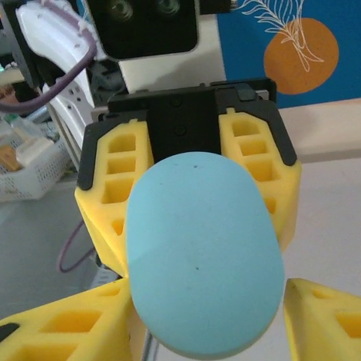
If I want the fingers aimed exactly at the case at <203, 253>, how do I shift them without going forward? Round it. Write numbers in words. Left zero inches, up one inch.
